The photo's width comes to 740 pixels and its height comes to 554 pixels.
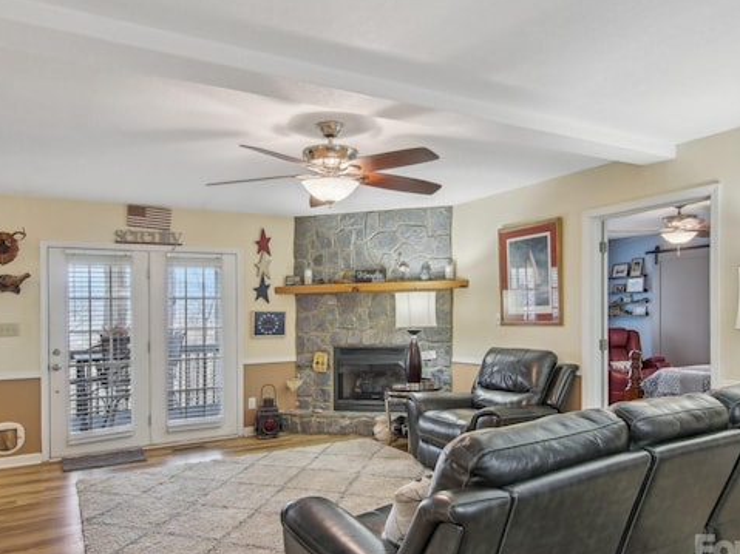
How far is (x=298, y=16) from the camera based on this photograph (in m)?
2.04

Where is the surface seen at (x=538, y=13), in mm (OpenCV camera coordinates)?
(618, -970, 2044)

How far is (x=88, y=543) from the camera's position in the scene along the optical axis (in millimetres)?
2975

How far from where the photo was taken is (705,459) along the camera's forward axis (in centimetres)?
185

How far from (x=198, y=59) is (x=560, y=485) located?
2.00m

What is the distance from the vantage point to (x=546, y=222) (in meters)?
4.68

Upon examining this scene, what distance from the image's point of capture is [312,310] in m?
6.00

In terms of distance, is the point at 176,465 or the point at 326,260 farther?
the point at 326,260

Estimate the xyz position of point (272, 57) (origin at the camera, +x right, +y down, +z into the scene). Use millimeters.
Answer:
(-413, -925, 2321)

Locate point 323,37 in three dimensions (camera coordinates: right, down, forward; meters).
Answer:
(-0.19, -0.96, 2.20)

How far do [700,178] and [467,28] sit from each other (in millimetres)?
2294

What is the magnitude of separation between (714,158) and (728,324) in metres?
1.06

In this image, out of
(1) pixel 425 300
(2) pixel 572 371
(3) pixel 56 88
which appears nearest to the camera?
(3) pixel 56 88

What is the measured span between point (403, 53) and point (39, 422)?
457 cm

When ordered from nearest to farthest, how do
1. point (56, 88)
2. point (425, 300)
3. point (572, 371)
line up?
point (56, 88) → point (572, 371) → point (425, 300)

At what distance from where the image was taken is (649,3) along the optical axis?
201cm

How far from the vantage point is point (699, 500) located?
194 cm

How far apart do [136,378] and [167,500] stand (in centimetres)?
191

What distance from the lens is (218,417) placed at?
18.5 feet

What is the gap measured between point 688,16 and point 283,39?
1.55 meters

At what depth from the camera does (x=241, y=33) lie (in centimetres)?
215

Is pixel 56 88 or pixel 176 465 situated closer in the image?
pixel 56 88

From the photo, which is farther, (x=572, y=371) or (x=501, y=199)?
(x=501, y=199)
